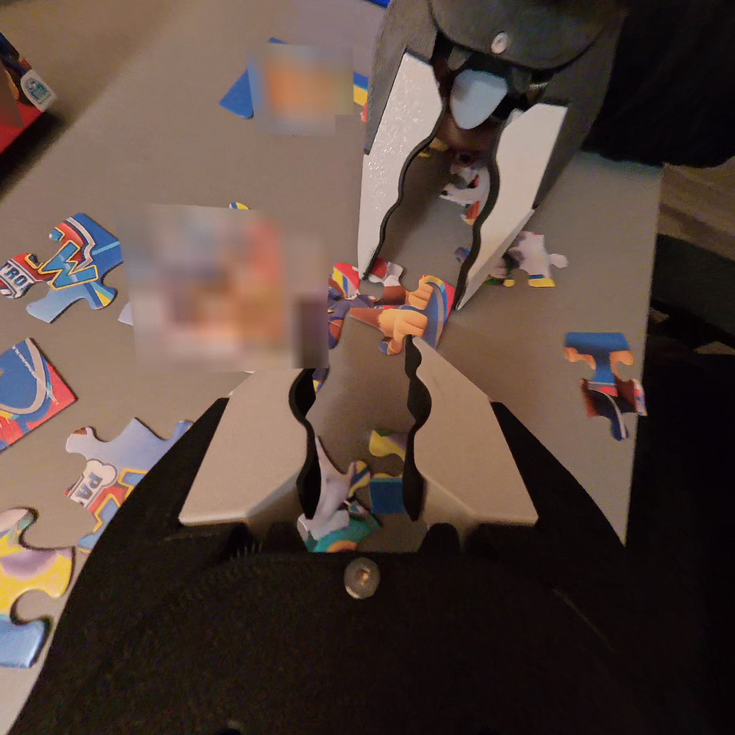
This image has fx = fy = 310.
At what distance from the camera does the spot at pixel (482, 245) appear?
I'd estimate 6.6 in.
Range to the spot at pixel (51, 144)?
About 7.7 in from the camera.
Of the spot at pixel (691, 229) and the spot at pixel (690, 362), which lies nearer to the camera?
the spot at pixel (690, 362)
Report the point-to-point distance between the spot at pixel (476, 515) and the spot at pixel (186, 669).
My estimate is 2.1 in.
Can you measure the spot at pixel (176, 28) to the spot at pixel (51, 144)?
My estimate is 5.5 in.
